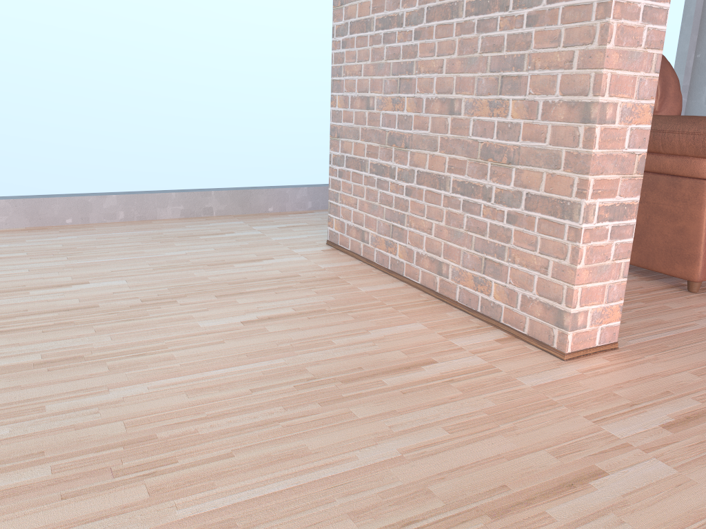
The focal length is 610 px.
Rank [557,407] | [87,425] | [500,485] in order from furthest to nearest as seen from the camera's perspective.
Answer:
[557,407]
[87,425]
[500,485]

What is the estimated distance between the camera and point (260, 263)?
2.43 metres

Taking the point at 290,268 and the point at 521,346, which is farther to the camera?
the point at 290,268

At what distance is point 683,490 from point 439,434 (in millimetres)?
437

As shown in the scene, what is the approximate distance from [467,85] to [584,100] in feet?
1.48

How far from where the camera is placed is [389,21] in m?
2.17

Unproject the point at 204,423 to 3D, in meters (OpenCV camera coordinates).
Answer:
(-0.30, 0.32, 1.24)

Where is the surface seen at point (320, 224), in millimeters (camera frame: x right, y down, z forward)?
(-168, -208, 3210)

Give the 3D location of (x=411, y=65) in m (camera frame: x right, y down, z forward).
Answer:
(0.20, -0.68, 2.08)

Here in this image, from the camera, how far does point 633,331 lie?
1.83m

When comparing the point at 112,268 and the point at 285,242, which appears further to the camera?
the point at 285,242

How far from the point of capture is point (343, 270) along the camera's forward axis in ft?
7.78

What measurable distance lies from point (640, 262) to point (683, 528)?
1.58 metres

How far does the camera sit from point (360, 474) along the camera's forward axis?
1083 millimetres

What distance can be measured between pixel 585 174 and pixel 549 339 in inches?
17.7

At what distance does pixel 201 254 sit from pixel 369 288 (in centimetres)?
80

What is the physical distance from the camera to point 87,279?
214 centimetres

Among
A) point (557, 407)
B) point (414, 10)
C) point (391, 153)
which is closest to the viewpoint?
point (557, 407)

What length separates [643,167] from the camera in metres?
1.56

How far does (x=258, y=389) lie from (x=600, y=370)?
0.86 m

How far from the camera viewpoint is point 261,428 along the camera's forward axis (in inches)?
48.2

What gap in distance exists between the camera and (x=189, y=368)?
1478 millimetres
